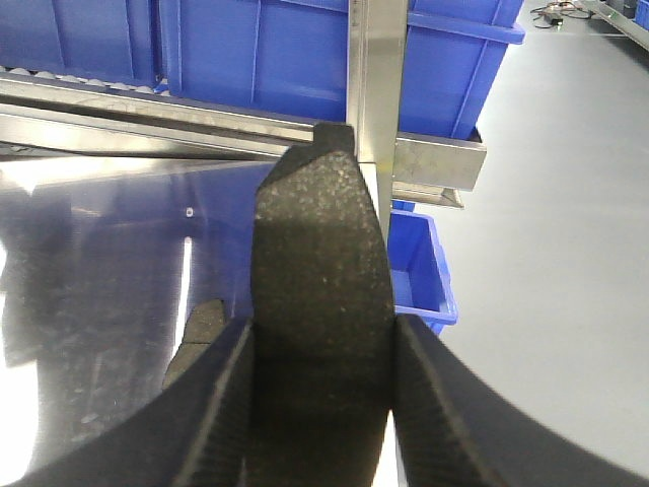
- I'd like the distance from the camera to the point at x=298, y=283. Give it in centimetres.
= 11.4
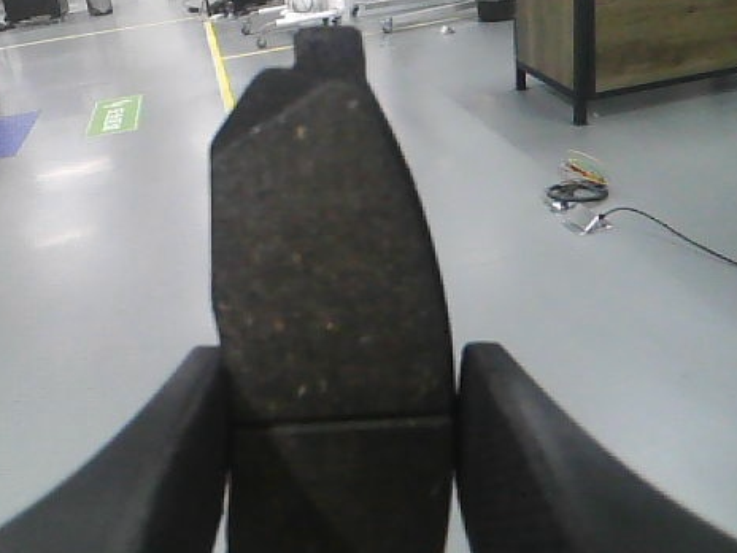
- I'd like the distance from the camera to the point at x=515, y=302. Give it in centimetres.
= 202.9
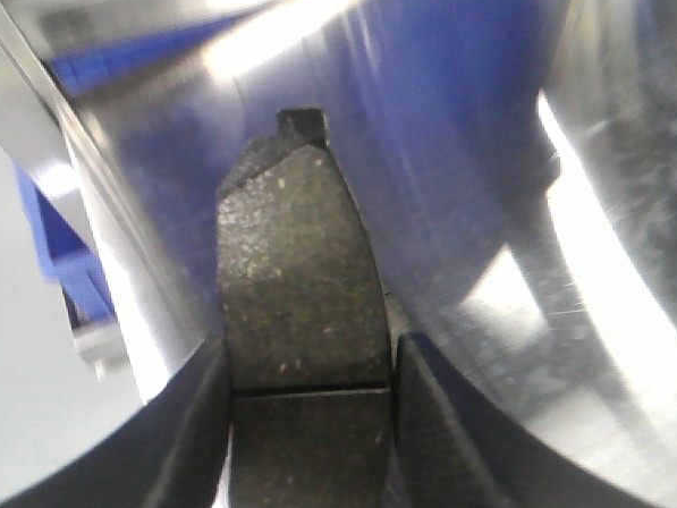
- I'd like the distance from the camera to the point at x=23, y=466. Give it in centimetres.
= 113.4
